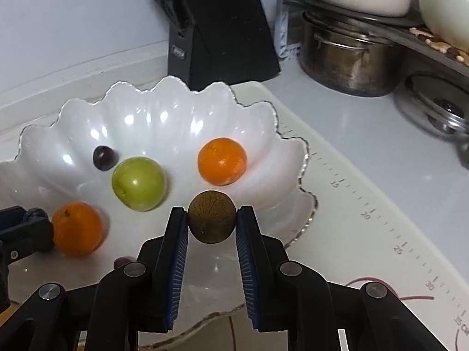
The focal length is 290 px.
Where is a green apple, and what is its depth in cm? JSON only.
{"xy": [138, 183], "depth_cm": 23.1}
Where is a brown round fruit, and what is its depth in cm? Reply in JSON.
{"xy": [211, 215], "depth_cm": 11.3}
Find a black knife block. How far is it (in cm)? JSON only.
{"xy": [220, 7], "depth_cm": 34.4}
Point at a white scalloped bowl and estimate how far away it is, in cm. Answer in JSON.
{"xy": [253, 123], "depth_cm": 27.5}
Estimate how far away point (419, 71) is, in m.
0.378
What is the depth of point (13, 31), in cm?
33.2
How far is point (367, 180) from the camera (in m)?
0.277
